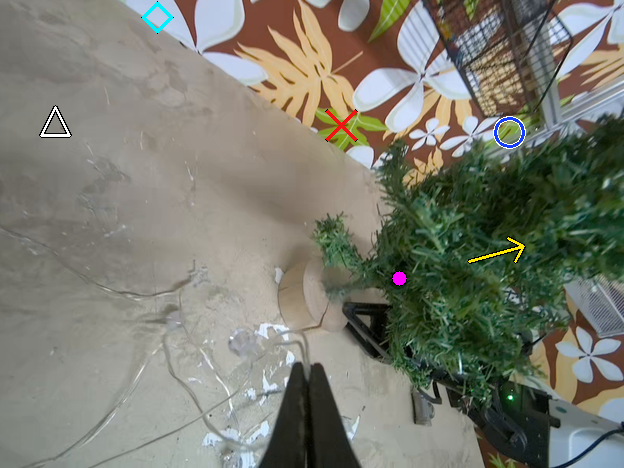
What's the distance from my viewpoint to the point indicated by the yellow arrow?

17.9 cm

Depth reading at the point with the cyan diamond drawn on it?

36.7 cm

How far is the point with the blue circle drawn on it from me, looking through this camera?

70.5 cm

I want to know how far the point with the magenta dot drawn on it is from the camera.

25.6 cm

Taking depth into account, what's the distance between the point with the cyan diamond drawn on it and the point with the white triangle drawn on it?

23.2 cm

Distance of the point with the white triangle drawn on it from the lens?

23.8 cm

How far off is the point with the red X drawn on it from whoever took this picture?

60.1 cm

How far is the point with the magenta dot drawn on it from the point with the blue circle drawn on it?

69.4 cm

